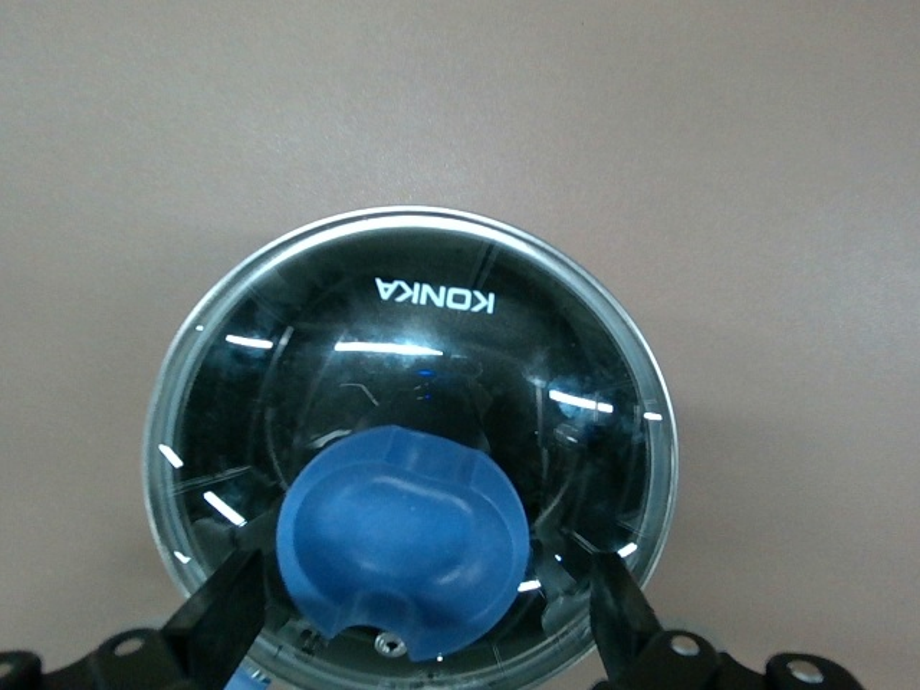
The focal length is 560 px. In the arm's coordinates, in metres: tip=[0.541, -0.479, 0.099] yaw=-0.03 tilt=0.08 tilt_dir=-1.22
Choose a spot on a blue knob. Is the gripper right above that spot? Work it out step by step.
Blue knob: pixel (398, 555)
Spot straight below the gripper: (429, 561)
Error right in the picture ≈ -0.006 m
Error up in the picture ≈ 0.021 m
Picture right, in the arm's axes = (cos(yaw), sin(yaw)) = (cos(-0.03), sin(-0.03)) = (1.000, -0.030)
Picture up, in the arm's axes = (-sin(yaw), cos(yaw)) = (0.030, 1.000)
Move = error right × picture right + error up × picture up = -0.006 × (1.000, -0.030) + 0.021 × (0.030, 1.000) = (-0.005, 0.021) m
Target = tip + move = (0.541, -0.479) + (-0.005, 0.021) = (0.536, -0.458) m
Length of the move = √((-0.005)² + 0.021²) = 0.022 m
Lined up (within 0.02 m)? 0.022 ≥ 0.02, so no
